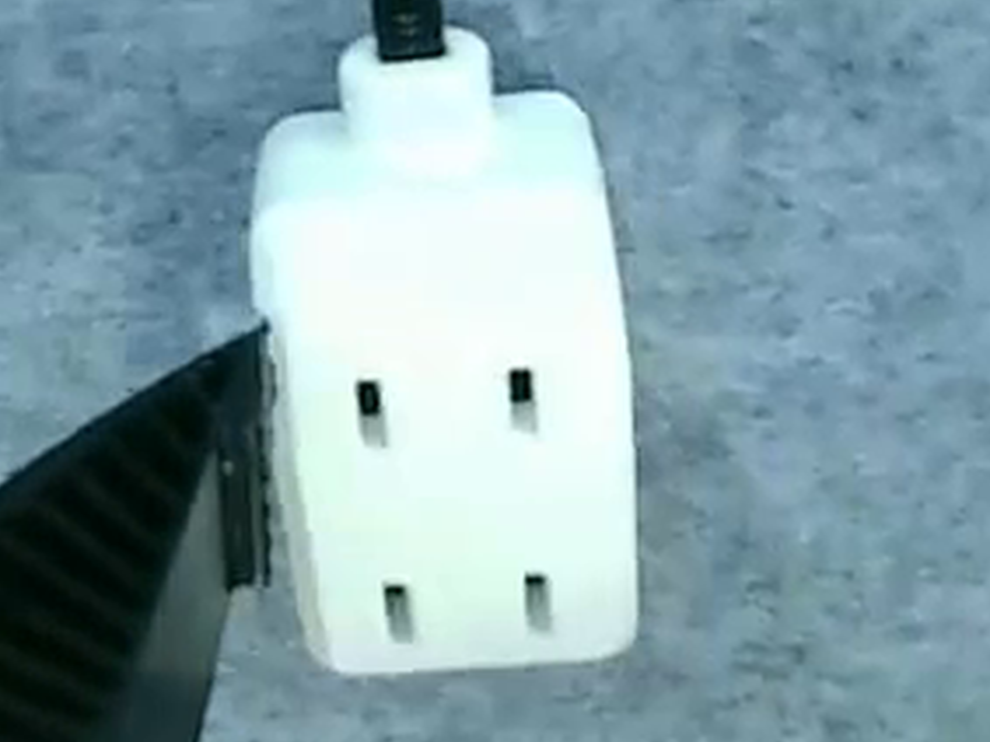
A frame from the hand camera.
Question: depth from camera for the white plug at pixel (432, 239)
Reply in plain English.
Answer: It's 11.8 centimeters away.

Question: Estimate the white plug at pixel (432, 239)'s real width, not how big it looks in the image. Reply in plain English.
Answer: I'd put it at 2.7 centimeters.

